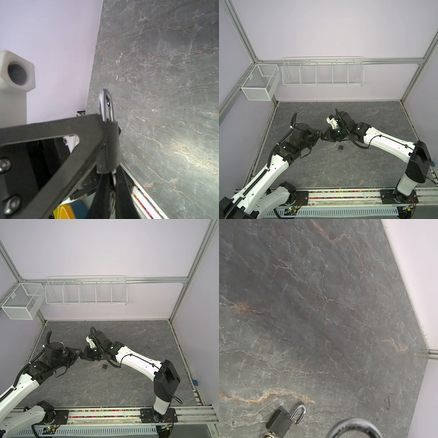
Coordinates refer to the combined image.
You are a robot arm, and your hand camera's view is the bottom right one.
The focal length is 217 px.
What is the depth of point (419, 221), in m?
0.503
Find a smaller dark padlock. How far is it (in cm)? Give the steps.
Position in the image: (282, 427)
Endpoints: (269, 431), (303, 404)
Apparent span = sqrt((303 - 269)^2 + (431 - 404)^2) = 43 px
Physical span: about 6.4 cm
Depth = focal length * physical span / apparent span = 217 * 6.4 / 43 = 32.3 cm
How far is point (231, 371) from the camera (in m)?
0.261
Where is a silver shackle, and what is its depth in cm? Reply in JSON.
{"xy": [354, 424], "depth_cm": 9.1}
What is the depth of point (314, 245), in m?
0.345
